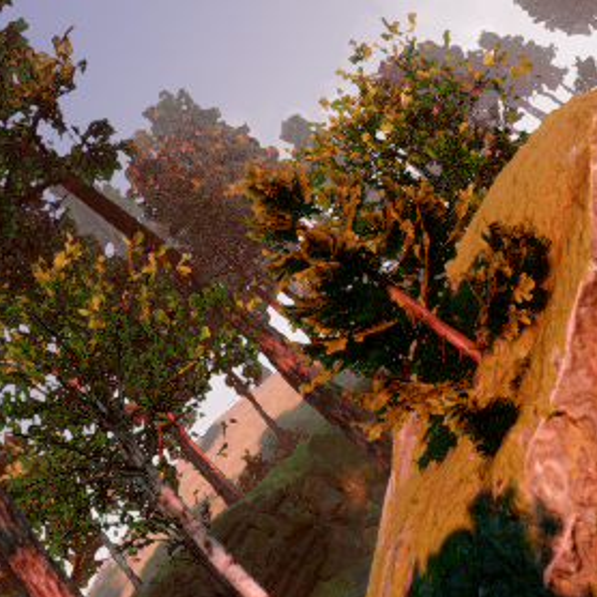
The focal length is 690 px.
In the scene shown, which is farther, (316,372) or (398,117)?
(316,372)

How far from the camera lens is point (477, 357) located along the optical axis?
8.68m

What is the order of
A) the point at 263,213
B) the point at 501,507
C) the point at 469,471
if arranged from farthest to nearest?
1. the point at 263,213
2. the point at 469,471
3. the point at 501,507

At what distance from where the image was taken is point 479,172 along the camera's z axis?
3087cm

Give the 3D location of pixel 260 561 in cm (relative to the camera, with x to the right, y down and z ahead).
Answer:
(-231, 1268, 3641)

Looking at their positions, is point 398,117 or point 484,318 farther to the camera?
point 398,117

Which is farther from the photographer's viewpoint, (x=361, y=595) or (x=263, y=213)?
(x=361, y=595)

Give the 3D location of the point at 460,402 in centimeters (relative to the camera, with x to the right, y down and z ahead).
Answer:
(139, 89, 694)

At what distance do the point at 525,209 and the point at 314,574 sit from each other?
32724 millimetres

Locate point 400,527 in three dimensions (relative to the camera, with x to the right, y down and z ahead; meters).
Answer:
(1.07, 2.61, 8.99)

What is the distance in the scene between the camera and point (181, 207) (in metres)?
59.7

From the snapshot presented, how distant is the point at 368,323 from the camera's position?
30.0 feet

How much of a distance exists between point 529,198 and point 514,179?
130 cm

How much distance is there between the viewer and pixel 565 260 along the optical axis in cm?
747

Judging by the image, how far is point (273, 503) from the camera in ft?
130

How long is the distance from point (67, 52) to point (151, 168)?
3659 centimetres

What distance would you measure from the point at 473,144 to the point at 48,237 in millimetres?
25075

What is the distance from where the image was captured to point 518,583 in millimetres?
6676

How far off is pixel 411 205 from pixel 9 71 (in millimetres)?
36001

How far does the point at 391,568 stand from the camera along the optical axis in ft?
28.2

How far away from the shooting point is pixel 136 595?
130 ft

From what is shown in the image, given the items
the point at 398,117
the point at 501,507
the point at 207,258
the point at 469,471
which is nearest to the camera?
the point at 501,507

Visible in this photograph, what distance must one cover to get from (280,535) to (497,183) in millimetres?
29496
